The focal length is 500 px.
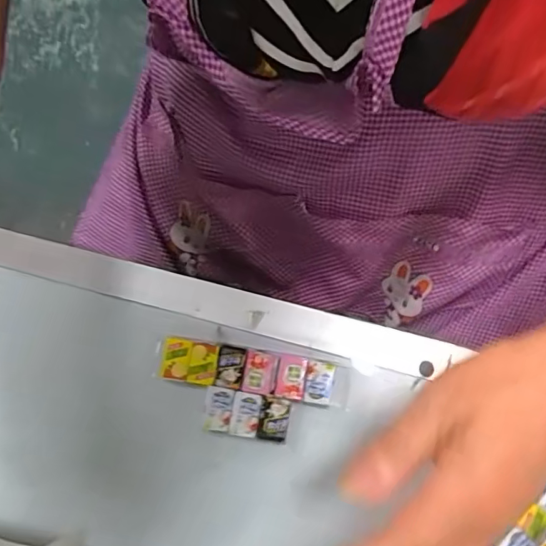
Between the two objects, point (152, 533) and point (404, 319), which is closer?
point (152, 533)

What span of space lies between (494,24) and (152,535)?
12.15 inches

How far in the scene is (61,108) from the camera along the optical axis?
1108 millimetres

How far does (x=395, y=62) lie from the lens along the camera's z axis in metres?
0.21

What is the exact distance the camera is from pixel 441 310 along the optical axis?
1.262ft

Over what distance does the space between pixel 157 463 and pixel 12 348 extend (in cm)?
11.9

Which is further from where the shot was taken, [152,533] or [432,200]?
[432,200]

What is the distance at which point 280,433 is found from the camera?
0.966 ft

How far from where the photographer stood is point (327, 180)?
33.1 cm

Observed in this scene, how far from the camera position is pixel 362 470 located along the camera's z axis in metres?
0.20

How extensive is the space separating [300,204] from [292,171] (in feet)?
0.07

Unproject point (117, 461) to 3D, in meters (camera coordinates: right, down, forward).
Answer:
(-0.094, 0.115, 0.303)

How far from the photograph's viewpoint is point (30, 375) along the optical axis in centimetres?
32.0

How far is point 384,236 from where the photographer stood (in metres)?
0.34

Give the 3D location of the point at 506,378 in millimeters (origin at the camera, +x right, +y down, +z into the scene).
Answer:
(96, 43, 197)

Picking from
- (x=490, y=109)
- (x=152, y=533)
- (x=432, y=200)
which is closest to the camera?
(x=490, y=109)

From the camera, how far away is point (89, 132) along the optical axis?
1.14m

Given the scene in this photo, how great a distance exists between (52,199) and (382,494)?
1.07 meters

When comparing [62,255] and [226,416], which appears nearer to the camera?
[226,416]

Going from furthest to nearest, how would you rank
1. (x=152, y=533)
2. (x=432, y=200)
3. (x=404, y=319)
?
1. (x=404, y=319)
2. (x=432, y=200)
3. (x=152, y=533)

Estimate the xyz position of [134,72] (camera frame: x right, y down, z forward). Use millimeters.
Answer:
(-312, -454, 1181)

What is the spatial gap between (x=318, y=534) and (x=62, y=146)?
3.409 feet

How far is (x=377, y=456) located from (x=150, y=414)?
0.17 metres
